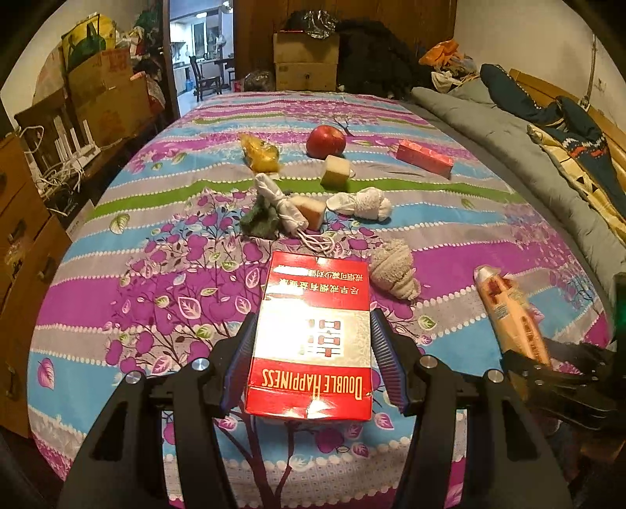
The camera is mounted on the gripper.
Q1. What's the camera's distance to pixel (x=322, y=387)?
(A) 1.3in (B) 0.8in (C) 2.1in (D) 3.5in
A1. (D)

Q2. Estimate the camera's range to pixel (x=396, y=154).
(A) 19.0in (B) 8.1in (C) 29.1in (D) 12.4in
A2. (A)

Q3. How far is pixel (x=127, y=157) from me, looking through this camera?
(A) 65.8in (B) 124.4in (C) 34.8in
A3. (C)

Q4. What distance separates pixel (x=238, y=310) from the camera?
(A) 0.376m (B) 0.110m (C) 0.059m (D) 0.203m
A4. (D)

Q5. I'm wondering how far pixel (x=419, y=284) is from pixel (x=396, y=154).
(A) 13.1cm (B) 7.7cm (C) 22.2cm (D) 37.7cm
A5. (D)

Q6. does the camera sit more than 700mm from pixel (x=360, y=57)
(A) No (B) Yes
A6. (B)

